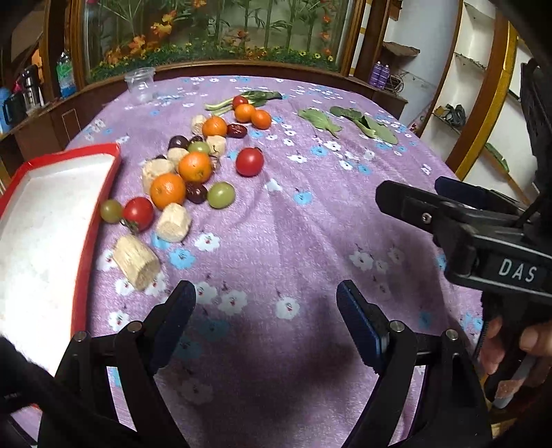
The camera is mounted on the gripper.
Q1. distance camera the dark red tomato at <250, 161>
A1. about 8.8 inches

Q2. distance camera the orange at <167, 189>
A2. about 6.8 inches

Q3. I need the width of the dark red tomato at <250, 161>.
A3. about 1.2 inches

